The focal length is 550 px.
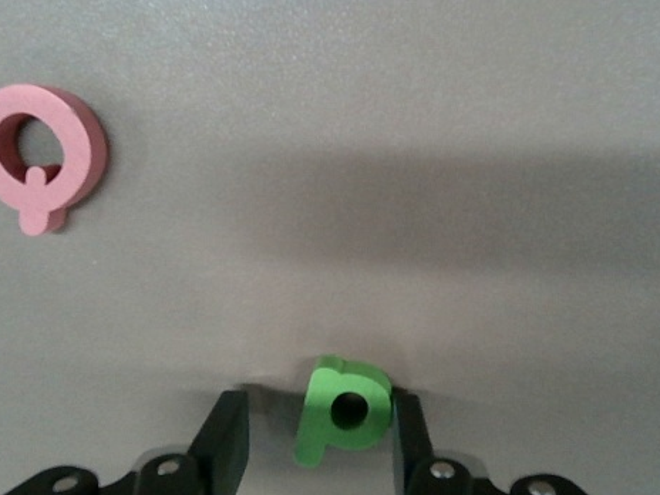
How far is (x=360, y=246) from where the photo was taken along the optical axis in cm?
14.8

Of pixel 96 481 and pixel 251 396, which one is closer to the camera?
pixel 96 481

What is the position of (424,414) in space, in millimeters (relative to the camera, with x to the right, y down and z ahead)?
(27, 48, 159)

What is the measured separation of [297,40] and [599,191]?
85 millimetres

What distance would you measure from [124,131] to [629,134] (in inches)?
5.09

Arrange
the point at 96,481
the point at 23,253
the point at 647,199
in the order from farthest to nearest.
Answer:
1. the point at 23,253
2. the point at 647,199
3. the point at 96,481

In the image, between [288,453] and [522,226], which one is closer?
[522,226]

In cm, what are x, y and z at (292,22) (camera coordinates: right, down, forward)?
(-0.9, -5.6, 13.4)

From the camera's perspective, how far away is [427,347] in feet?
0.50

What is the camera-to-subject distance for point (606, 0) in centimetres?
12.6

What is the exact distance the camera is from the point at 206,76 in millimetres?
140

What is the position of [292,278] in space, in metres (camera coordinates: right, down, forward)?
(-0.010, 0.008, 0.152)

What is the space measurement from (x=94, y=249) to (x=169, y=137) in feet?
0.13

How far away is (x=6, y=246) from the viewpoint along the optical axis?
0.518 ft

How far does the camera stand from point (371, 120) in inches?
5.46

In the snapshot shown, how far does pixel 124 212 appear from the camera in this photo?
15.2cm

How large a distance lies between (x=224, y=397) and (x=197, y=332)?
20mm

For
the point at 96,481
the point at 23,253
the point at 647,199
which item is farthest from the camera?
the point at 23,253

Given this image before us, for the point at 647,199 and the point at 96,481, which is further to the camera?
the point at 647,199

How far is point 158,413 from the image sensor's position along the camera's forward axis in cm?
16.7

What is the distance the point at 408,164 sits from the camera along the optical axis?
14.1cm

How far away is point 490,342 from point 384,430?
0.04 metres

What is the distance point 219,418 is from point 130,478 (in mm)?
27
